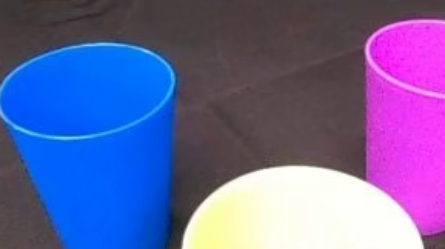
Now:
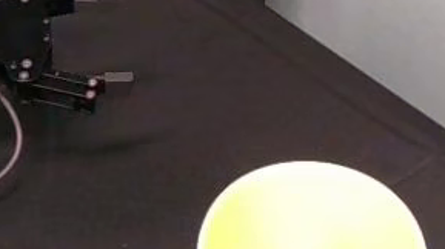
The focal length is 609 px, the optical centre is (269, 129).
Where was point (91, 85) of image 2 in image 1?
out of view
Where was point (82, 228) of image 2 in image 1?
[175, 35]
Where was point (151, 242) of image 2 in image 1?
[242, 45]
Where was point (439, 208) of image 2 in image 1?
out of view
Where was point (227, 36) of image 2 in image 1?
out of view
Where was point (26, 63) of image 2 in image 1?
out of view
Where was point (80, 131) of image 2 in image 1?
out of view
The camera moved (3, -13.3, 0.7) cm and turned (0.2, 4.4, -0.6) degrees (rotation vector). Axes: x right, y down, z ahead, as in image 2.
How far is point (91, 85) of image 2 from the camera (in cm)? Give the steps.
In image 1: out of view, so can't triangulate
Depth ≈ 39.2 cm
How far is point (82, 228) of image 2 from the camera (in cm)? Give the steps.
In image 1: (175, 35)
Lens distortion: small
Corrected for the turn = (175, 35) rotated by (-0.2, -4.4, 0.6) degrees = (128, 35)
Disparity in y = 35 - 228 = -193 px
Pixels from centre = 35 - 129 = -94 px
Depth = (focal length × move down - pixels from centre × move ahead) / disparity = (609 × (-13.3) - (-94) × 0.7) / (-193) = (-8099.7 - (-65.8)) / (-193) = -8033.9 / (-193) = 41.6 cm
